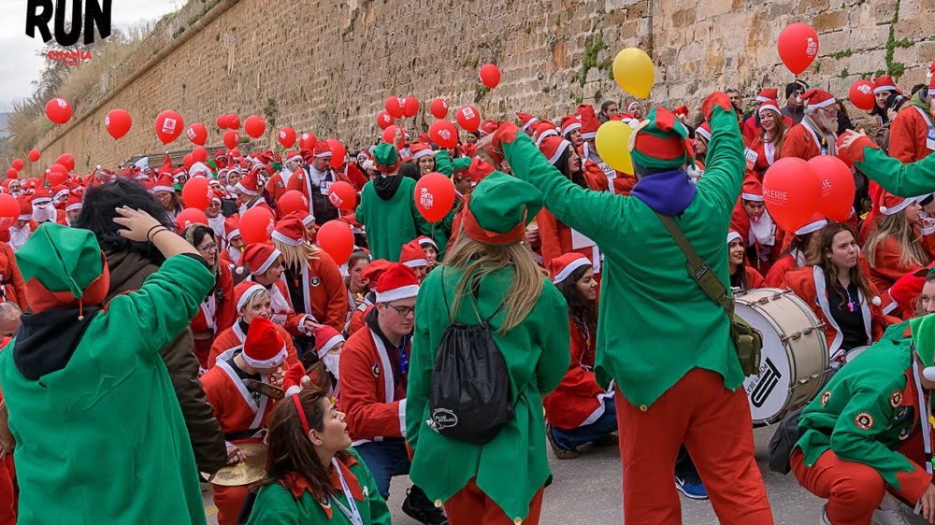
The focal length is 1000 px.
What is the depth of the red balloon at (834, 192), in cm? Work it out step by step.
Opposite edges: (827, 155), (844, 221)
Physical size ~ 34.7 cm
Apparent size = sqrt((844 - 827)**2 + (221 - 155)**2) = 68 px
Depth = focal length * physical size / apparent size = 1000 * 34.7 / 68 = 510.3 cm
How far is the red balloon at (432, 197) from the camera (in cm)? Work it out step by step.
Opposite edges: (434, 172), (434, 223)
Physical size ~ 36.0 cm
Apparent size = 223 - 172 = 51 px
Depth = focal length * physical size / apparent size = 1000 * 36.0 / 51 = 705.9 cm
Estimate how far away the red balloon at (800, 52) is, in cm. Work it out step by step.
Opposite edges: (798, 22), (798, 75)
Physical size ~ 38.1 cm
Apparent size = 75 - 22 = 53 px
Depth = focal length * physical size / apparent size = 1000 * 38.1 / 53 = 718.9 cm
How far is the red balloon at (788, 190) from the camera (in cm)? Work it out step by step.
Opposite edges: (791, 157), (791, 232)
Physical size ~ 37.7 cm
Apparent size = 232 - 157 = 75 px
Depth = focal length * physical size / apparent size = 1000 * 37.7 / 75 = 502.7 cm
